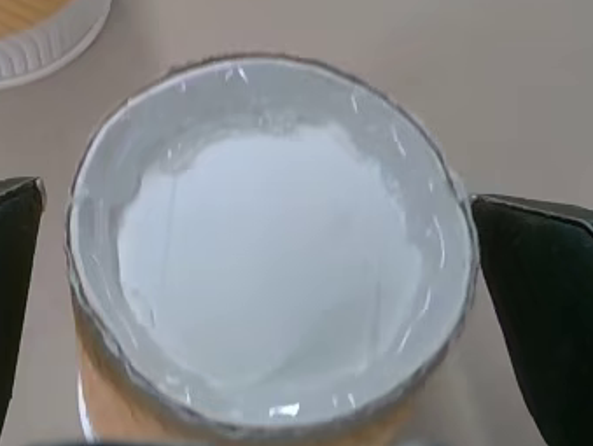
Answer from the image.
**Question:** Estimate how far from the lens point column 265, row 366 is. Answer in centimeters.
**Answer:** 8.6 cm

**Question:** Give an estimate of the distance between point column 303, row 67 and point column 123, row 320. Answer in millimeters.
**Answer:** 46 mm

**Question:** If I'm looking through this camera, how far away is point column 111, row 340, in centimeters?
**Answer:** 8.3 cm

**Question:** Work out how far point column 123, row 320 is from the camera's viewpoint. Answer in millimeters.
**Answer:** 85 mm

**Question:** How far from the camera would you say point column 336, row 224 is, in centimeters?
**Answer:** 9.5 cm

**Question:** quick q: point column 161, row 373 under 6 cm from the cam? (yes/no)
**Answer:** no

